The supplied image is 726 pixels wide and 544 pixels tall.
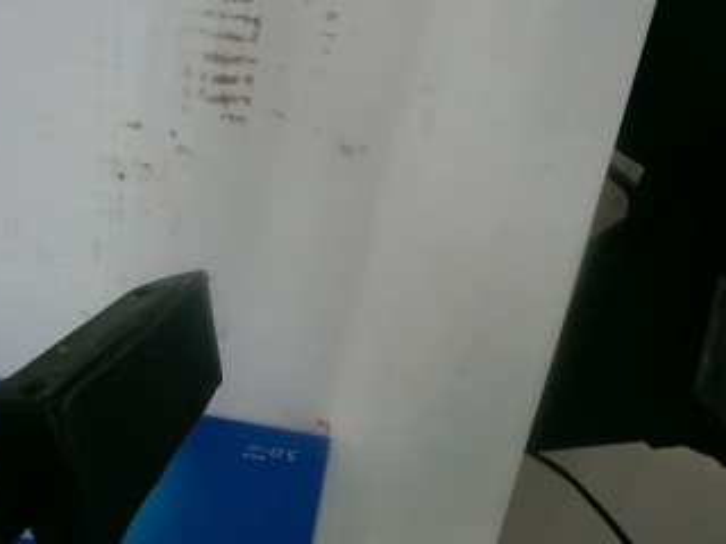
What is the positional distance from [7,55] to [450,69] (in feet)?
0.830

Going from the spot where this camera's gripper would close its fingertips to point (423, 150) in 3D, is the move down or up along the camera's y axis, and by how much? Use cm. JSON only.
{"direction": "up", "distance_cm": 8.1}

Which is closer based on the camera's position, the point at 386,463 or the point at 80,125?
the point at 80,125

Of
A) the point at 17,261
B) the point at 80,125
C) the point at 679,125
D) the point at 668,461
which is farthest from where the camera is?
the point at 668,461

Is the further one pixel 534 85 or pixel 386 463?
pixel 386 463

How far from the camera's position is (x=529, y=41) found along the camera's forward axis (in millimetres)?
282

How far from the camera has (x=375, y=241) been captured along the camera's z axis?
1.029 ft

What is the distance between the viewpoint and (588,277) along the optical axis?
1.548 ft

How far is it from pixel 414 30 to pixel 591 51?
0.350 ft

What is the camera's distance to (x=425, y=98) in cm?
29.2

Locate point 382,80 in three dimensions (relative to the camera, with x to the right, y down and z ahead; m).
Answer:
(0.012, -0.114, 0.290)

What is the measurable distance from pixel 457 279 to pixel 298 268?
0.337 ft

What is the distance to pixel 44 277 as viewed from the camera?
1.075 feet

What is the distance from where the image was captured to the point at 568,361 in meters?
0.453

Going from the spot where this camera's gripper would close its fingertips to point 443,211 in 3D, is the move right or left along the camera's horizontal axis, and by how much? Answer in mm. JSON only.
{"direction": "right", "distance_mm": 31}

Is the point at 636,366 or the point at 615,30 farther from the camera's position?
the point at 636,366

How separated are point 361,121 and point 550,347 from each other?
19.5 centimetres

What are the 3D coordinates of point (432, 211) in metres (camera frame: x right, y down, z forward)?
(0.044, -0.038, 0.308)

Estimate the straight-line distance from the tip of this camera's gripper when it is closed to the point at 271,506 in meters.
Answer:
0.214

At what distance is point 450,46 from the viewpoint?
11.19 inches

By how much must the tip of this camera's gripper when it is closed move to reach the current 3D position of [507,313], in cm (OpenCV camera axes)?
(7.6, 2.2, 21.1)

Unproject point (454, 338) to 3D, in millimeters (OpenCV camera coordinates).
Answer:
(63, 45, 327)

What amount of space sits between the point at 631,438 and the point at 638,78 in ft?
1.137

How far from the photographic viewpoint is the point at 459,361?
0.331 m

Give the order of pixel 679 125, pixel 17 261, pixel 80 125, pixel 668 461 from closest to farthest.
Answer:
pixel 80 125, pixel 17 261, pixel 679 125, pixel 668 461

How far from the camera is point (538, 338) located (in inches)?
12.82

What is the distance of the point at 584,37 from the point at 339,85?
148 mm
